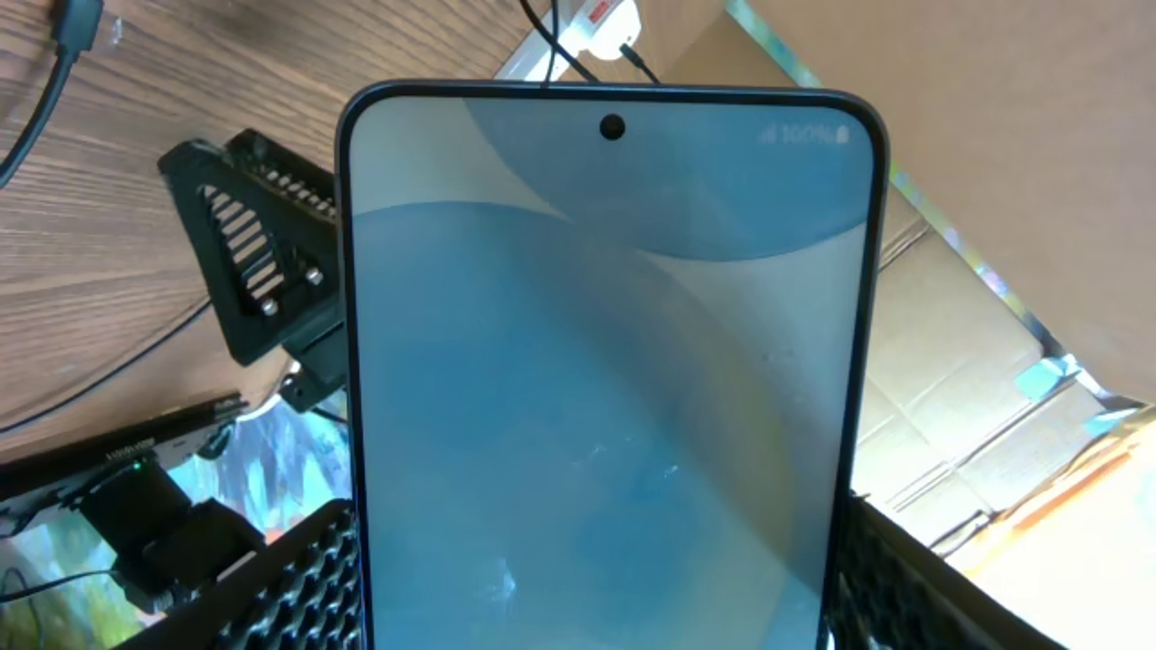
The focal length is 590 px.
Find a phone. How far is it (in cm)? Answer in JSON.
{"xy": [611, 237], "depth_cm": 8.0}
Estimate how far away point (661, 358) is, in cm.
8.3
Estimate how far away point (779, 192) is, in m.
0.077
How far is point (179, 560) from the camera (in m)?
0.452
